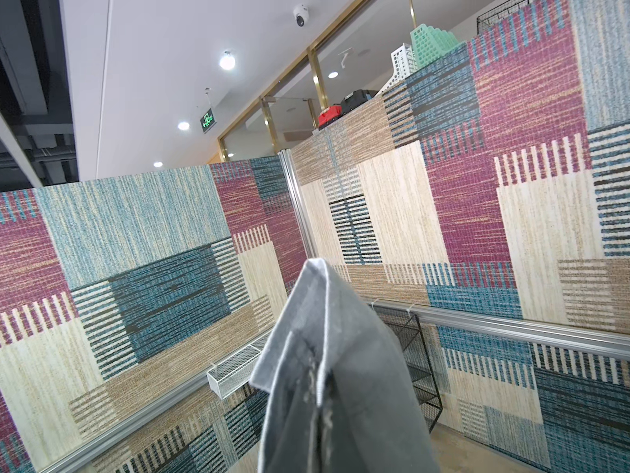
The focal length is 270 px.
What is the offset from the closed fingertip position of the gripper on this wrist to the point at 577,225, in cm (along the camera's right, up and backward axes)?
(48.3, 6.9, -39.1)

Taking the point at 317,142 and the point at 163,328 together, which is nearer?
the point at 163,328

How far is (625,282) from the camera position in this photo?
1.530ft

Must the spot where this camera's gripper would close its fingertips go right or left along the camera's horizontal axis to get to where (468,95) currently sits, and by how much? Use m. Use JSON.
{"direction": "right", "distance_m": 0.312}

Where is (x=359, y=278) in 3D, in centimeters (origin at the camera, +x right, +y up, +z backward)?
(15.4, -13.7, -92.4)

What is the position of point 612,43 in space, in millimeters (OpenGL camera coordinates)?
(445, 270, -391)

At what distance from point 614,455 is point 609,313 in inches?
12.06

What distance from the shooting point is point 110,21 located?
1.67 m

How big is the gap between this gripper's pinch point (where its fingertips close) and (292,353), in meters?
0.01

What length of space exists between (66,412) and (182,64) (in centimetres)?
247.7

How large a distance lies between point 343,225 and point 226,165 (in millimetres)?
422

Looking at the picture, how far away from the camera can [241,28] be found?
2.05m

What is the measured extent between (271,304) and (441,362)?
56.2 cm

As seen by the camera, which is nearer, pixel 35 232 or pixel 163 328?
pixel 35 232

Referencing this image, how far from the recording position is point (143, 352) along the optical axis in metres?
0.67

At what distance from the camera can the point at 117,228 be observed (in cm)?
65.1

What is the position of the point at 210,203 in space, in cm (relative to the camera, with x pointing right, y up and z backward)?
(-31.7, 9.2, -80.9)

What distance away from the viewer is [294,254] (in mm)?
1011

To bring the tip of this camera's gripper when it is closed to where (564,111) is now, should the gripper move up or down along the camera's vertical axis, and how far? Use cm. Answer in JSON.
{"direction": "up", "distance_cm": 24.9}

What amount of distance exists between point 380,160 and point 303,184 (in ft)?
1.14

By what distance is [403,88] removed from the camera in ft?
2.04

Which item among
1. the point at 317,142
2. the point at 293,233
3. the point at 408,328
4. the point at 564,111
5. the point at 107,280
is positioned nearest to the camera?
the point at 564,111

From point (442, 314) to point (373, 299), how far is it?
242mm

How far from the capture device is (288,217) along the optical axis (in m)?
1.00

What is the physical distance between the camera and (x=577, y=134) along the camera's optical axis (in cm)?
44.6

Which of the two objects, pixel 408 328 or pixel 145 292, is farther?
pixel 408 328

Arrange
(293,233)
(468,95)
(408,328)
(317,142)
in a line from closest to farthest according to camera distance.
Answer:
(468,95), (408,328), (317,142), (293,233)
